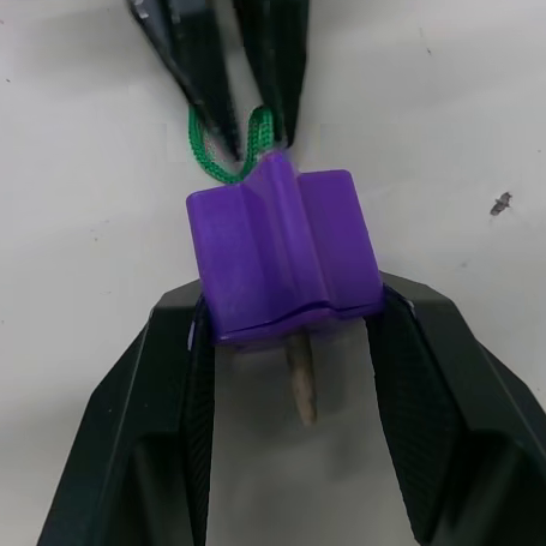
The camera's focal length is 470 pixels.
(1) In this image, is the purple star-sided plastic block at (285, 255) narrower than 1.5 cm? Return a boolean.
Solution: False
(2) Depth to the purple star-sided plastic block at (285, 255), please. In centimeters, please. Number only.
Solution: 7.6
